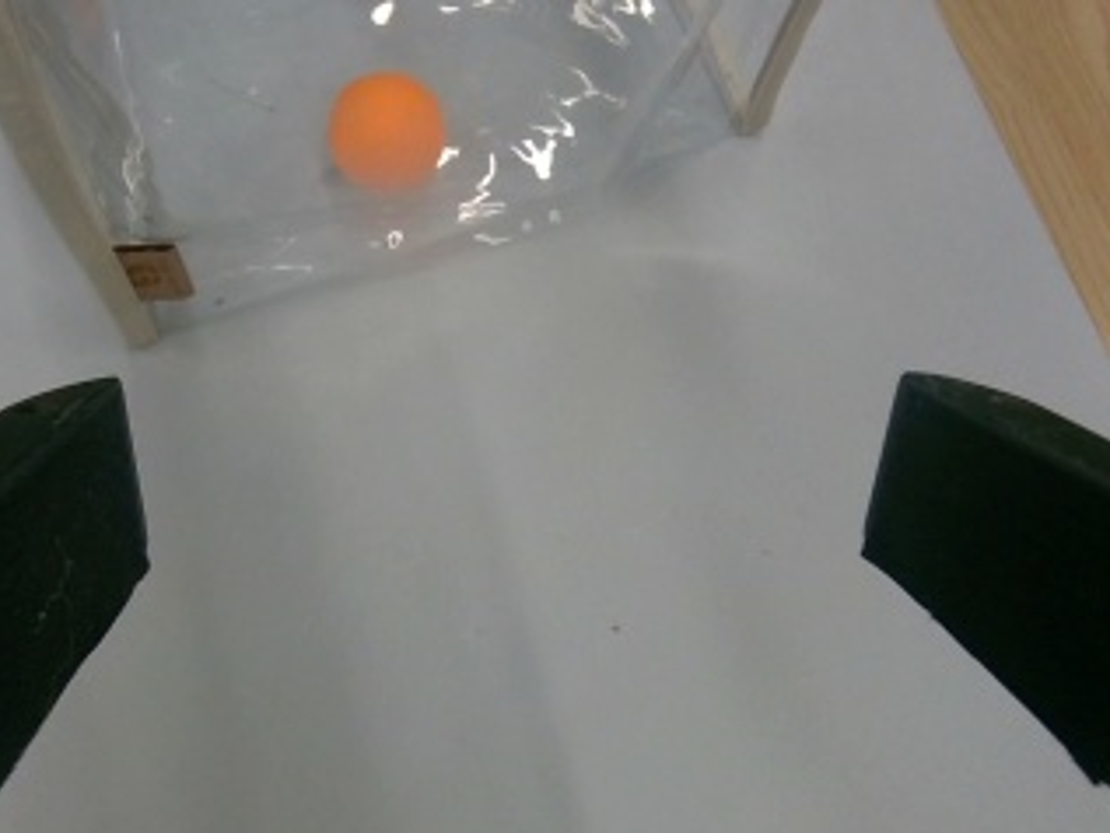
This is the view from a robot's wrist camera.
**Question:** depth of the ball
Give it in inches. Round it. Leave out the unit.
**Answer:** 11

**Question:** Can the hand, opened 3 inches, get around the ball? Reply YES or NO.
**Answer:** YES

